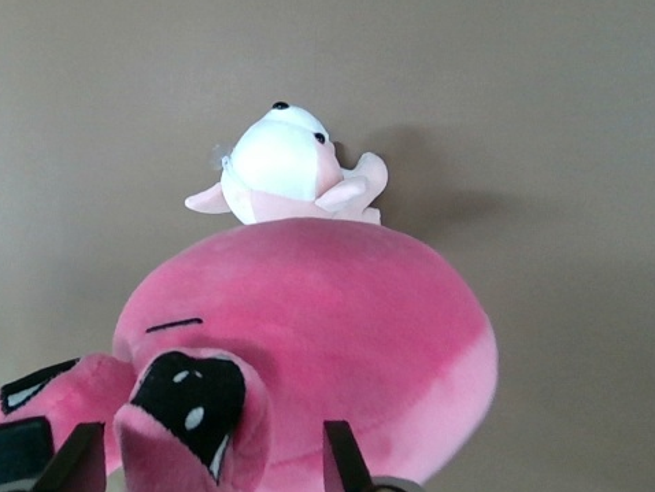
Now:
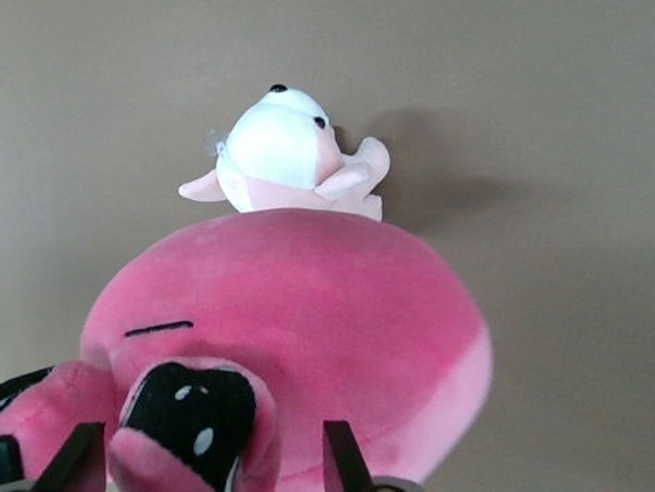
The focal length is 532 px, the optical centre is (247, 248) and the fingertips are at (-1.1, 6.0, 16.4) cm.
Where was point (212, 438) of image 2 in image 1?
[203, 416]
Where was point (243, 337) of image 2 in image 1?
[244, 333]
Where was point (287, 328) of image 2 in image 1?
[285, 325]
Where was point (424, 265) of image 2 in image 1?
[424, 270]
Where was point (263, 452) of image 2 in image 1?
[252, 433]
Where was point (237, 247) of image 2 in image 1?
[248, 253]
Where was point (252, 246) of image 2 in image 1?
[262, 251]
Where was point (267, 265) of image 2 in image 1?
[273, 268]
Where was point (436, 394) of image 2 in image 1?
[430, 390]
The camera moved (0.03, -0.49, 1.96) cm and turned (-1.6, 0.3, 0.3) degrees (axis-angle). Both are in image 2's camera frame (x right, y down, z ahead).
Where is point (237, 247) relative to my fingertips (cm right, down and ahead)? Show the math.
Same point in image 1: (248, 253)
Lens distortion: small
Corrected for the turn = (248, 253) rotated by (1.6, -0.3, -0.3) degrees = (245, 238)
Parallax in y = 238 - 247 = -9 px, too small to triangulate
Depth ≈ 19.9 cm
Right of the camera = (x - centre x) × depth / focal length = (237 - 247) × 19.9 / 532 = -0.4 cm
Down from the camera = (y - centre y) × depth / focal length = (247 - 248) × 19.9 / 532 = 0.0 cm
Offset = (right, down, depth) - fingertips = (-0.4, 0.0, 19.9) - (-1.1, 6.0, 16.4) = (0.7, -6.0, 3.5) cm
Would closing now pinch that exact spot? no
